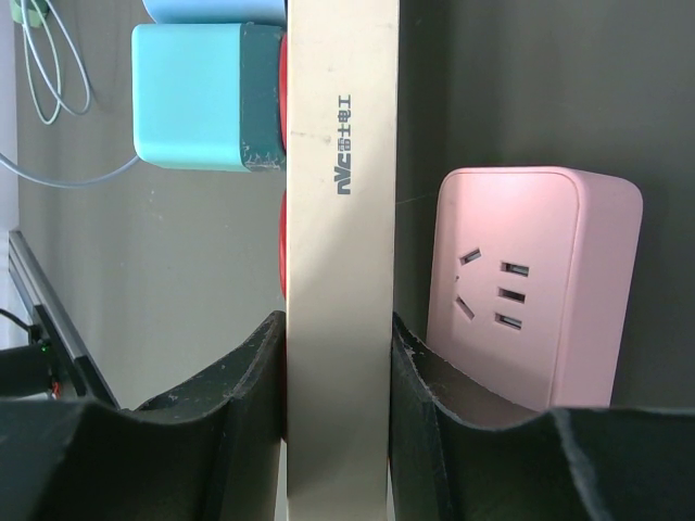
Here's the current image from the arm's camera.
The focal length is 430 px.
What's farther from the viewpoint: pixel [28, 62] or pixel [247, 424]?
pixel [28, 62]
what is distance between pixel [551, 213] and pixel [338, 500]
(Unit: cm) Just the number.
9.3
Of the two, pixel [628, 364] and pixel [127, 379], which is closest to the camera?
pixel [628, 364]
